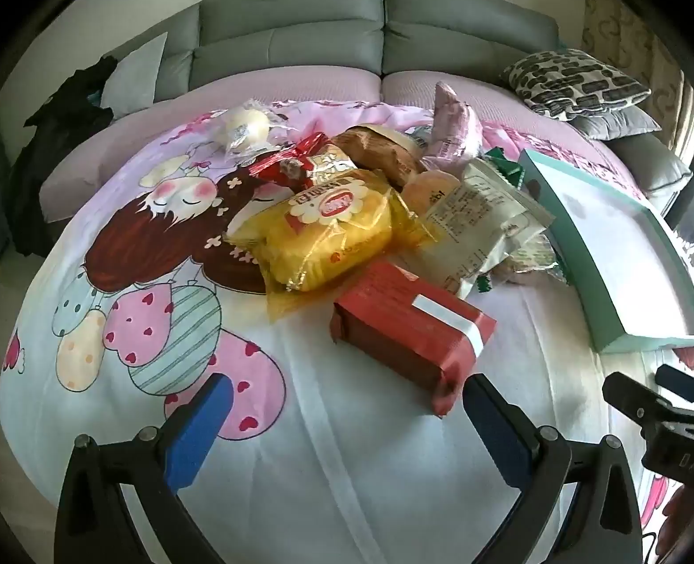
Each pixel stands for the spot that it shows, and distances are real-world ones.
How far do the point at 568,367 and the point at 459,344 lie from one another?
0.291ft

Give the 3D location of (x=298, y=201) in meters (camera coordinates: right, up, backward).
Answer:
(-0.024, 0.041, -0.131)

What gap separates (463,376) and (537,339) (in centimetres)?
6.4

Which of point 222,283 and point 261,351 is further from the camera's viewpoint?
point 222,283

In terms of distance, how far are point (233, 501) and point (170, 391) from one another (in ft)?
0.215

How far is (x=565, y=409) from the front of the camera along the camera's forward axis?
4.02 inches

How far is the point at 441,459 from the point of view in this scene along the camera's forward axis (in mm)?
98

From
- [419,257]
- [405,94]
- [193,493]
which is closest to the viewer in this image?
[193,493]

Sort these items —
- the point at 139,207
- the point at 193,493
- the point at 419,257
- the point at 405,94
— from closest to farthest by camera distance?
the point at 193,493 → the point at 419,257 → the point at 139,207 → the point at 405,94

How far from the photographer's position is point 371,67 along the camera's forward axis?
0.747 m

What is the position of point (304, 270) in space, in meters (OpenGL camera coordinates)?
(-0.021, 0.006, -0.130)

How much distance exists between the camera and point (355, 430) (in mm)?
107

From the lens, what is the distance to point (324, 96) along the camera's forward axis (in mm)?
439

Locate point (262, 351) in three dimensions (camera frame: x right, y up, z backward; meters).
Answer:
(-0.043, -0.035, -0.129)

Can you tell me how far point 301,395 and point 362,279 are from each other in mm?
62

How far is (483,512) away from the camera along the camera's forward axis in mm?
78

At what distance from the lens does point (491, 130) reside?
0.322 metres

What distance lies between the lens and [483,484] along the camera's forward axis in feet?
0.287

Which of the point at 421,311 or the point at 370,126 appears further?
the point at 370,126

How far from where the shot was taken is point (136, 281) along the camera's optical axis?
0.502 feet

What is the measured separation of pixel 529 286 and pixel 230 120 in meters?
0.302

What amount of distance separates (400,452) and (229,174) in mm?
257

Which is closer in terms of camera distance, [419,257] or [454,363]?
[454,363]
